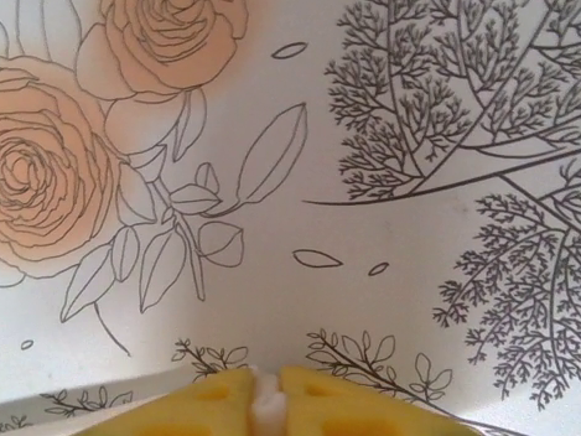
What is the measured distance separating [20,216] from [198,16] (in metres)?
0.052

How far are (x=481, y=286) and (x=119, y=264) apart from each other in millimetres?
68

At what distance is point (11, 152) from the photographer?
0.090 metres

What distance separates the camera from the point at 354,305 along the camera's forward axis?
0.091 meters

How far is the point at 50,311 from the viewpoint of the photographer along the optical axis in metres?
0.096

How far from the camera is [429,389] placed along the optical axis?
0.093 m

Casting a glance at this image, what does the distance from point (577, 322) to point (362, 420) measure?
0.147 feet

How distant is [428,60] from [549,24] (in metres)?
0.020

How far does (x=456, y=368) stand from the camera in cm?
9.2

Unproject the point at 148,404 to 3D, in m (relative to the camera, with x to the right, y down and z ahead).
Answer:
(-0.022, 0.029, 0.075)

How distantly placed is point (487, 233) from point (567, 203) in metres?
0.014

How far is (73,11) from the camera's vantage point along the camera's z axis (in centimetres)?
8.5

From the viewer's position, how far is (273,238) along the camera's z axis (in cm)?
9.0

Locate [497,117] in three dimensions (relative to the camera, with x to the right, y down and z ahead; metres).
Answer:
(0.035, -0.017, 0.083)

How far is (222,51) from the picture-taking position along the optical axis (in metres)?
0.084

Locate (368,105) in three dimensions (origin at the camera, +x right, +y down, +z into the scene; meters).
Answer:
(0.013, -0.019, 0.084)

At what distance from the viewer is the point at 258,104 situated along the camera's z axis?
0.281 ft

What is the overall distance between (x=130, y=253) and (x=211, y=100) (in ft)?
0.109
